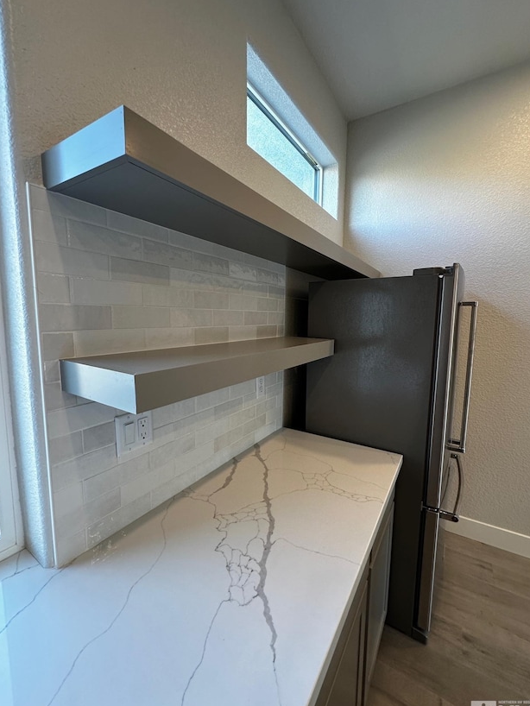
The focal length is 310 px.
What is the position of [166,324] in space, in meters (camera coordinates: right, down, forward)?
(-0.33, -0.09, 1.03)

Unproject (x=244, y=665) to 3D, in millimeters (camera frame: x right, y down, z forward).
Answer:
(-38, 583, 574)

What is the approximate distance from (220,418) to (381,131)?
233 cm

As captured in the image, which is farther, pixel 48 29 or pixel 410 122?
pixel 410 122

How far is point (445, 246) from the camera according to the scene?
81.5 inches

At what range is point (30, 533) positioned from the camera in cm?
83

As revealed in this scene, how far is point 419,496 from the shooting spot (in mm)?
1397

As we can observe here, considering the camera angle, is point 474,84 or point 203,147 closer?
point 203,147

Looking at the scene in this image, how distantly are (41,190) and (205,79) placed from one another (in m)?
0.81

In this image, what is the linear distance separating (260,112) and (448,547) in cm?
294

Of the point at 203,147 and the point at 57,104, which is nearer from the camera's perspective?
the point at 57,104

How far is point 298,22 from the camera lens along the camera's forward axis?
1.57m

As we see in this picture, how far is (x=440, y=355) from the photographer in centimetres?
131

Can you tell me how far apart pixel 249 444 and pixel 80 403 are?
2.95ft

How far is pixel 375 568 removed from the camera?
112 centimetres

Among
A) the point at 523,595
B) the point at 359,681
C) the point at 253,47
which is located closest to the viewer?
the point at 359,681

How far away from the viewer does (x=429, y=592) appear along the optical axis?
1.40 meters

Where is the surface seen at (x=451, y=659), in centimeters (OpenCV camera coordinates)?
(84, 138, 138)

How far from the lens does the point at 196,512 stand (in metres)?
1.03

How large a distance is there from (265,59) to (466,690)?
2871 mm

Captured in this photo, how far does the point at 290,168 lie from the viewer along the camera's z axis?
1.93 metres

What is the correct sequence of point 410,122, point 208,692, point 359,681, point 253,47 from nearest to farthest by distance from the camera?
point 208,692 → point 359,681 → point 253,47 → point 410,122

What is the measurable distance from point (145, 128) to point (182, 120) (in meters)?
0.61
